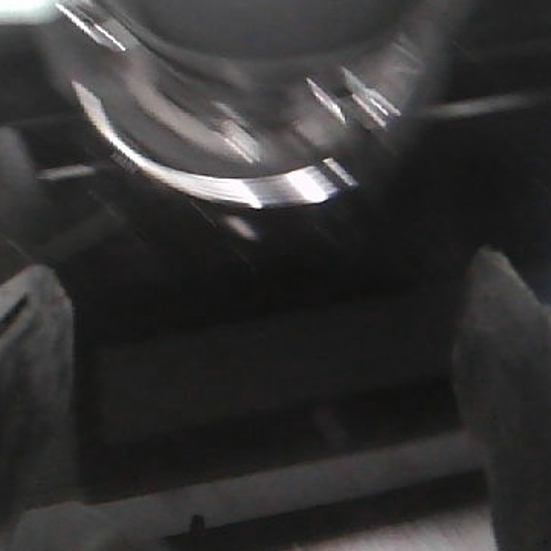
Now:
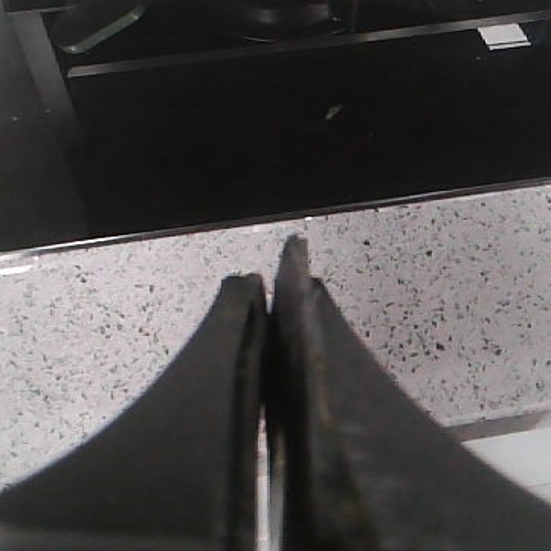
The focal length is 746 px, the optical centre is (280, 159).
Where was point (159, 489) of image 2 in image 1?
on the gripper
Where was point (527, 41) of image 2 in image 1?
hidden
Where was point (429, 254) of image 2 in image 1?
out of view
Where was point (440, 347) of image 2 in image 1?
out of view
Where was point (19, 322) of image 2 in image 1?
out of view
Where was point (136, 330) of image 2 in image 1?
out of view
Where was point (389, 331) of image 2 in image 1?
out of view
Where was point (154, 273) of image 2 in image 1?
out of view
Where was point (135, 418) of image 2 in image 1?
on the gripper
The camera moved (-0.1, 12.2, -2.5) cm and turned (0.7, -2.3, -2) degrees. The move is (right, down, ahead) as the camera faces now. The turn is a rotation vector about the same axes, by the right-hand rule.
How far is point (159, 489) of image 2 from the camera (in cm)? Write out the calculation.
Match in image 1: it moves with the camera, so can't triangulate
Depth ~ 6.0 cm
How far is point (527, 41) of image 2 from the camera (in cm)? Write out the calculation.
Match in image 1: hidden, so can't triangulate
Depth ~ 35.0 cm
